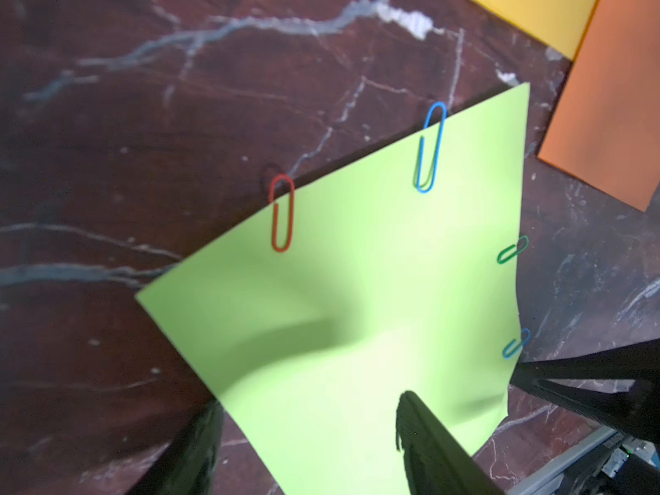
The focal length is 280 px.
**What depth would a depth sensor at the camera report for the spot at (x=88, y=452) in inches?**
Roughly 3.1 inches

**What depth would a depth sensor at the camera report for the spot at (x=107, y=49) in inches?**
Roughly 2.2 inches

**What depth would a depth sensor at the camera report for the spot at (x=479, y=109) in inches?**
Roughly 4.3 inches

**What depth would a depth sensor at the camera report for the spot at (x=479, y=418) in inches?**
Roughly 7.1 inches

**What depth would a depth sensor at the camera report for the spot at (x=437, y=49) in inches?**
Roughly 3.6 inches

